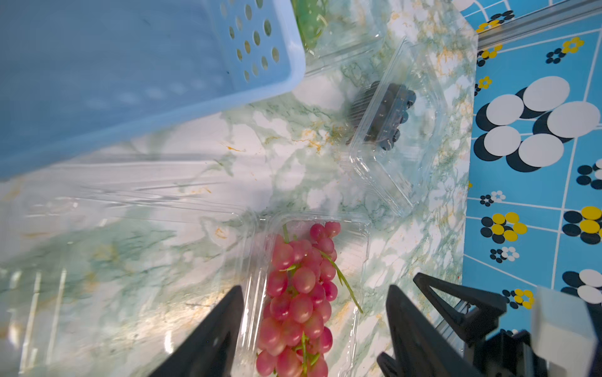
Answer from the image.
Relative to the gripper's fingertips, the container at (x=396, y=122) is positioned 10.0 cm to the right, 2.9 cm up and 18.8 cm forward.
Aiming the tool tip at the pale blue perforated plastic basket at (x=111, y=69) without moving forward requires 13.3 cm to the left and 8.4 cm up.
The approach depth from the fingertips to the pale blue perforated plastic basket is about 9.2 cm.
